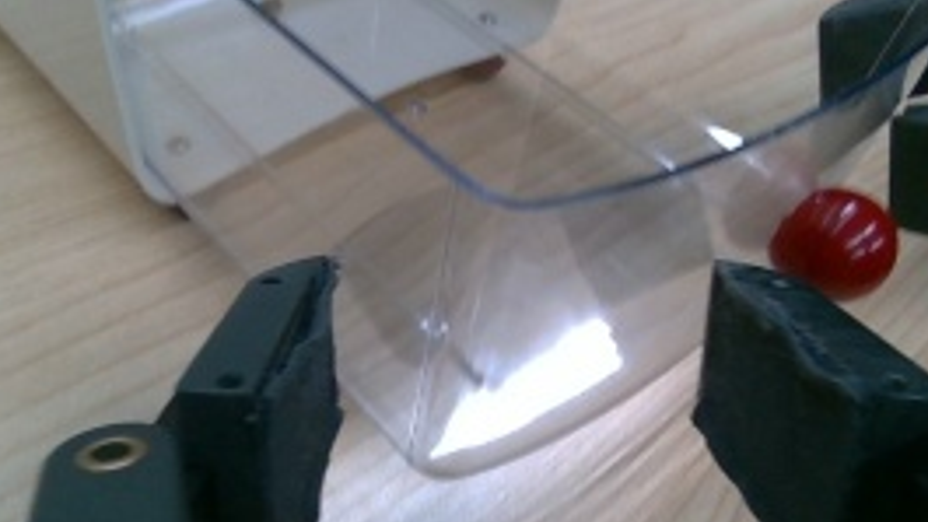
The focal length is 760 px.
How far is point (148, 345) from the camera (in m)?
0.15
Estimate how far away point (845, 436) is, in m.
0.07
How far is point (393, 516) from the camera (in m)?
0.14
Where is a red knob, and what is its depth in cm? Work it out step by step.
Position in the image: (838, 239)
Endpoints: (791, 215), (890, 268)
Apparent span = √((890 − 791)² + (268 − 215)²) = 112 px
Physical span ≈ 1.4 cm
Distance from the camera = focal length × physical span / apparent span = 760 × 1.4 / 112 = 9.5 cm
